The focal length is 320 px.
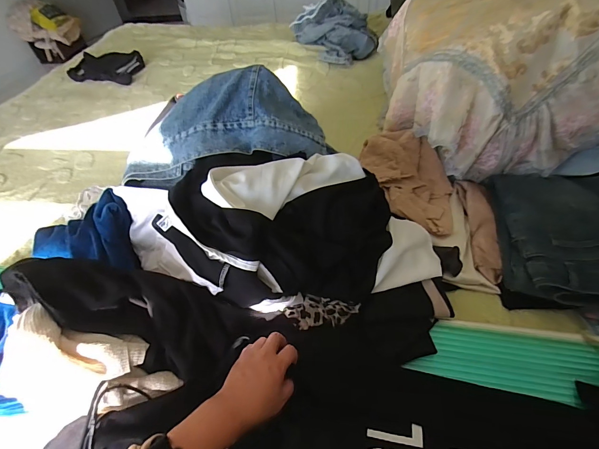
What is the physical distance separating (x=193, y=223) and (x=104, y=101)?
1140mm

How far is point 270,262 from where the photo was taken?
479 mm

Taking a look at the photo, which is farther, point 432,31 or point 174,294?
point 432,31

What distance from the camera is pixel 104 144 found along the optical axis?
1.145 metres

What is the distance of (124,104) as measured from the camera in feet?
4.196

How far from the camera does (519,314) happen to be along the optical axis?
1.947 ft

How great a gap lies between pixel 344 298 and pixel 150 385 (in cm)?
30.4

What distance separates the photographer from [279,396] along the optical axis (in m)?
0.411

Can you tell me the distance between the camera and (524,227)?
2.036ft

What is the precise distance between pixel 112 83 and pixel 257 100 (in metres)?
1.108

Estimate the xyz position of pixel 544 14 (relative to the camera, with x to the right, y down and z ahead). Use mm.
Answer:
(430, -368, 562)

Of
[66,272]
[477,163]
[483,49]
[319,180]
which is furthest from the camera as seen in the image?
[477,163]

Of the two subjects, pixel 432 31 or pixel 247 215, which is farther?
pixel 432 31

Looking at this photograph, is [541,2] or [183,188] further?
[541,2]

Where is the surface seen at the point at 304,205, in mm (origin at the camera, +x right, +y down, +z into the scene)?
(7, -30, 502)

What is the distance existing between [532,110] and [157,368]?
0.799 meters

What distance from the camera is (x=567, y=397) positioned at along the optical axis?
1.548 ft

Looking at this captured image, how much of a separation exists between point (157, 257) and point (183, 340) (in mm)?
168

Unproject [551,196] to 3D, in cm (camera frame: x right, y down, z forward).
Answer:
(52.4, -5.9, 66.4)

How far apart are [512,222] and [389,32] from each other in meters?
0.744

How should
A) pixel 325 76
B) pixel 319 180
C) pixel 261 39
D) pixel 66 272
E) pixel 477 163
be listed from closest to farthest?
pixel 66 272
pixel 319 180
pixel 477 163
pixel 325 76
pixel 261 39

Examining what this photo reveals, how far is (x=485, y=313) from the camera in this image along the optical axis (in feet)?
1.982

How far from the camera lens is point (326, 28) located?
1318 mm
